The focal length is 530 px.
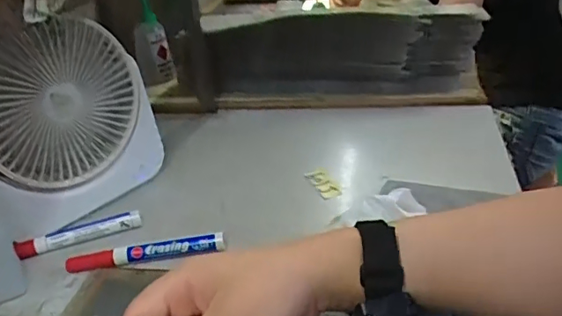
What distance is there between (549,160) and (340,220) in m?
0.920

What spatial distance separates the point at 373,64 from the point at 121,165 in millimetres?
367

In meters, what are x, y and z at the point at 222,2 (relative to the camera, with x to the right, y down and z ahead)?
(-0.165, -0.438, 1.483)

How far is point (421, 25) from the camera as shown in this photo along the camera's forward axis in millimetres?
745

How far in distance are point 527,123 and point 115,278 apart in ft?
3.268

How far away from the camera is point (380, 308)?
1.090ft

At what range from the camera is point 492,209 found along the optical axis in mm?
364

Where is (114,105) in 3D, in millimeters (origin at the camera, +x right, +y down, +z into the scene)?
(-175, -56, 558)

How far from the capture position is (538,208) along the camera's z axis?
0.360m

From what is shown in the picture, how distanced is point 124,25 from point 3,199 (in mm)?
540

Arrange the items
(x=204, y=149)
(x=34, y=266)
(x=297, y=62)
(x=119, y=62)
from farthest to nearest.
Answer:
(x=297, y=62)
(x=204, y=149)
(x=119, y=62)
(x=34, y=266)

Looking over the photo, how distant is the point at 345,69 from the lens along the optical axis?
2.531ft

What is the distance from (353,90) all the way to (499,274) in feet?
1.572

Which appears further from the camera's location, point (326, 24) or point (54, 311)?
point (326, 24)

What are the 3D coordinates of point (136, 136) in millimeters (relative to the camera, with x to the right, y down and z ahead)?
(-159, -23, 579)

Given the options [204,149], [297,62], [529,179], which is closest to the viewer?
[204,149]

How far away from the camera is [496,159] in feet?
2.096

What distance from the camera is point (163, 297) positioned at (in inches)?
12.96

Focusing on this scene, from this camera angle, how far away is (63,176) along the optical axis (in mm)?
527

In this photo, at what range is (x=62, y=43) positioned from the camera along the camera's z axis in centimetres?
49.3

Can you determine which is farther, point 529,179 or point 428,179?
point 529,179

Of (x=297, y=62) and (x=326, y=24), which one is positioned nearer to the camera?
(x=326, y=24)

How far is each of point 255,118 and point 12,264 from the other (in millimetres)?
384
